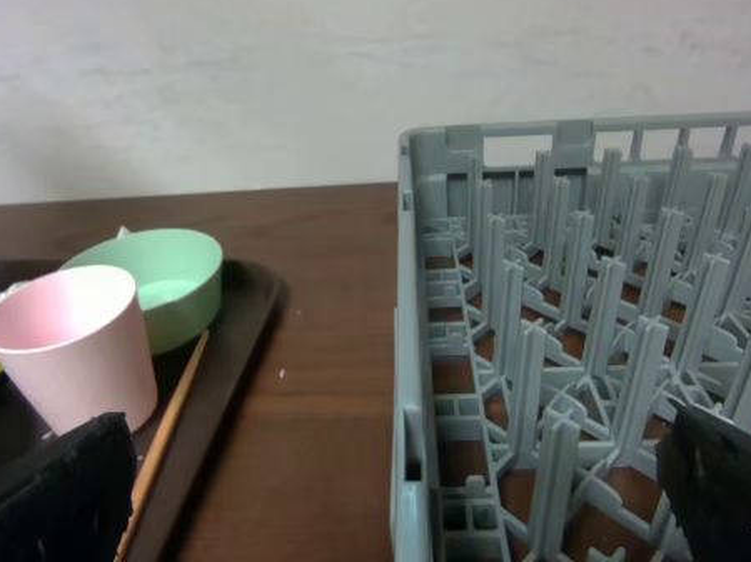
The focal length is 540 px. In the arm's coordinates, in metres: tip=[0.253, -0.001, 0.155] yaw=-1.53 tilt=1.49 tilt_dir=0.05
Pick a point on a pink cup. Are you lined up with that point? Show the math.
Pink cup: pixel (105, 384)
Going straight down, the gripper lands: below the image
Gap right in the image ≈ -0.156 m
Gap up in the image ≈ 0.143 m
Image right, in the arm's axes = (cos(yaw), sin(yaw)) = (cos(-1.53), sin(-1.53)) = (0.041, -0.999)
Image up, in the arm's axes = (-sin(yaw), cos(yaw)) = (0.999, 0.041)
Move = gap right * image right + gap up * image up = -0.156 * (0.041, -0.999) + 0.143 * (0.999, 0.041) = (0.136, 0.162) m
Goal = tip + move = (0.253, -0.001) + (0.136, 0.162) = (0.389, 0.161) m
Length of the move = sqrt(0.136^2 + 0.162^2) = 0.212 m
Lined up (within 0.02 m)? 0.212 >= 0.02, so no
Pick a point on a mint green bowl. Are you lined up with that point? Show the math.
Mint green bowl: pixel (169, 255)
Going straight down, the gripper lands: below the image
Gap right in the image ≈ -0.190 m
Gap up in the image ≈ 0.313 m
Image right, in the arm's axes = (cos(yaw), sin(yaw)) = (cos(-1.53), sin(-1.53)) = (0.041, -0.999)
Image up, in the arm's axes = (-sin(yaw), cos(yaw)) = (0.999, 0.041)
Move = gap right * image right + gap up * image up = -0.190 * (0.041, -0.999) + 0.313 * (0.999, 0.041) = (0.305, 0.203) m
Goal = tip + move = (0.253, -0.001) + (0.305, 0.203) = (0.558, 0.202) m
Length of the move = sqrt(0.305^2 + 0.203^2) = 0.366 m
Lined up (within 0.02 m)? 0.366 >= 0.02, so no
